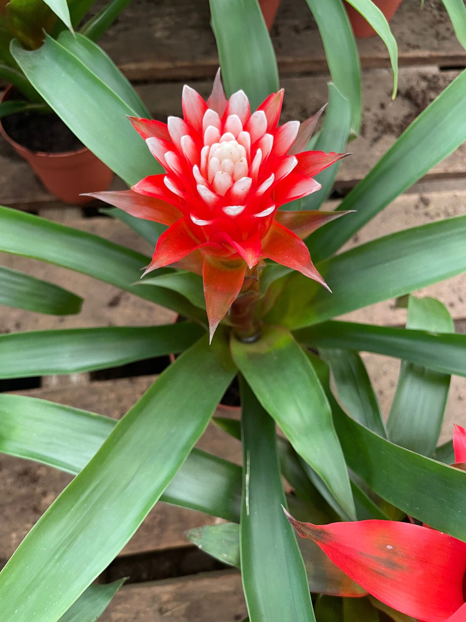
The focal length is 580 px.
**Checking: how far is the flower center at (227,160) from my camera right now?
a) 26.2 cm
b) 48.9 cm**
a

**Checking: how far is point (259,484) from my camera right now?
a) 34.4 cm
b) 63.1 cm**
a

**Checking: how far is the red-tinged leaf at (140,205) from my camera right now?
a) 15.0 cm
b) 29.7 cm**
b

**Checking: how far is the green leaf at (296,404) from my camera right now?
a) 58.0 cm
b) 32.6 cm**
b

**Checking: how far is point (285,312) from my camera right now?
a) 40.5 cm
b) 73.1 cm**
a

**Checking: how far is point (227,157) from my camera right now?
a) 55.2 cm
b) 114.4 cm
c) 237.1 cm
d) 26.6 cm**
d

